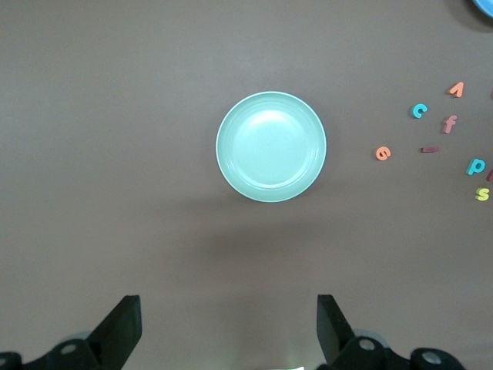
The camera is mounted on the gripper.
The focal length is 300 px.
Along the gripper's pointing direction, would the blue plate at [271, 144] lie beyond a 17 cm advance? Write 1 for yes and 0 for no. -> 1
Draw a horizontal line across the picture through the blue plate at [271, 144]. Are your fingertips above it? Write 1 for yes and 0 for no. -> 0
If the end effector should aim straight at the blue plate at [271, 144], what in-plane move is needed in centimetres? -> right 5.1 cm / up 10.9 cm
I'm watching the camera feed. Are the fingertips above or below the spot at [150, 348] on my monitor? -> above
